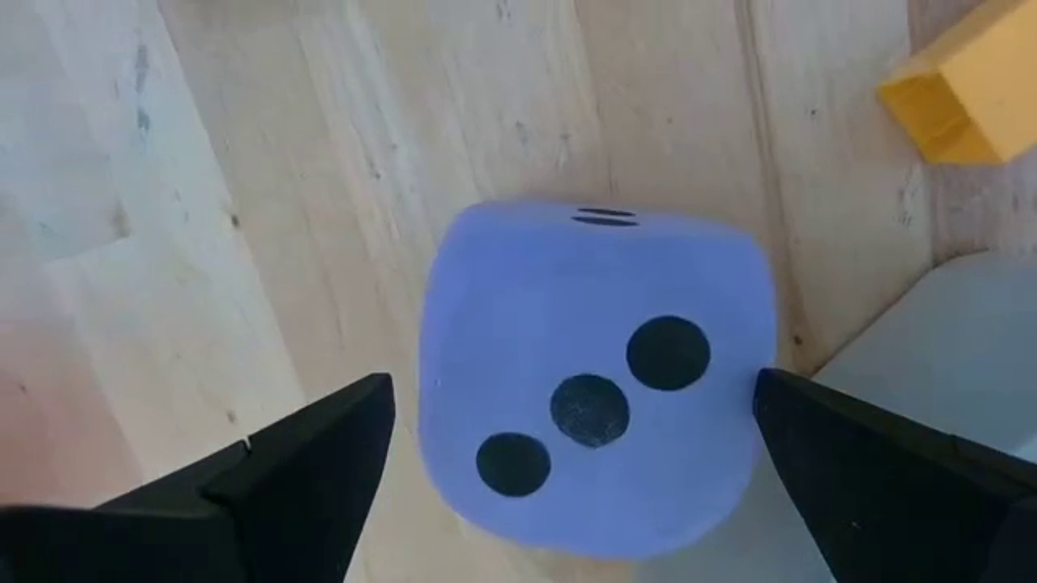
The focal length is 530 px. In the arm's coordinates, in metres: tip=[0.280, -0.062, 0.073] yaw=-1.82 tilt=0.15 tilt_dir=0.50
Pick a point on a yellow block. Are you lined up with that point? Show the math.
Yellow block: pixel (971, 97)
Where the gripper would land: (571, 386)
Gap right in the picture ~ 0.099 m
Gap up in the picture ~ 0.061 m
Picture right, in the arm's axes = (cos(yaw), sin(yaw)) = (cos(-1.82), sin(-1.82)) = (-0.247, -0.969)
Picture up, in the arm's axes = (-sin(yaw), cos(yaw)) = (0.969, -0.247)
Move = gap right * picture right + gap up * picture up = 0.099 * (-0.247, -0.969) + 0.061 * (0.969, -0.247) = (0.035, -0.111) m
New position = tip + move = (0.280, -0.062) + (0.035, -0.111) = (0.315, -0.173) m
Length of the move = sqrt(0.035**2 + (-0.111)**2) = 0.116 m
Lined up (within 0.02 m)? 0.116 >= 0.02, so no
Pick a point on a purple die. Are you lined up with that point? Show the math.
Purple die: pixel (592, 412)
Where the gripper would land: (571, 386)
Gap right in the picture ~ 0.005 m
Gap up in the picture ~ -0.006 m
Picture right, in the arm's axes = (cos(yaw), sin(yaw)) = (cos(-1.82), sin(-1.82)) = (-0.247, -0.969)
Picture up, in the arm's axes = (-sin(yaw), cos(yaw)) = (0.969, -0.247)
Move = gap right * picture right + gap up * picture up = 0.005 * (-0.247, -0.969) + (-0.006) * (0.969, -0.247) = (-0.007, -0.003) m
New position = tip + move = (0.280, -0.062) + (-0.007, -0.003) = (0.273, -0.065) m
Length of the move = sqrt((-0.007)**2 + (-0.003)**2) = 0.008 m
Lined up (within 0.02 m)? 0.008 < 0.02, so yes
